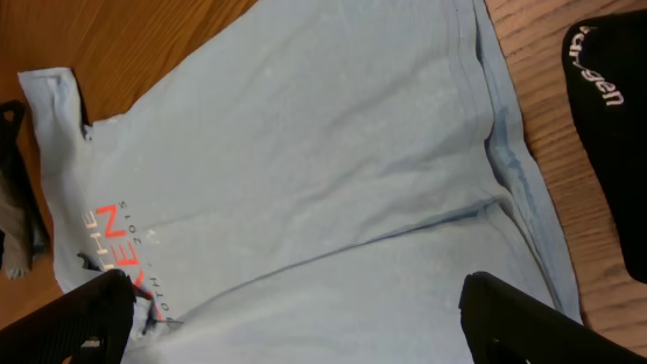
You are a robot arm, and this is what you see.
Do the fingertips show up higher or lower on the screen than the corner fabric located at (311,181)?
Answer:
lower
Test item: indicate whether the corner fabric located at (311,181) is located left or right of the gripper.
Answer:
right
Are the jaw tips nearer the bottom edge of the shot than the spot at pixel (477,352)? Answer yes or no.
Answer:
no
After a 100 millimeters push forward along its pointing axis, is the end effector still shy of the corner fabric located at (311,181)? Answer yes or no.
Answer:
yes
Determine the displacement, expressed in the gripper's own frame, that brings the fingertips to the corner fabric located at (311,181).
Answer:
right by 11 millimeters; down by 72 millimeters; forward by 187 millimeters
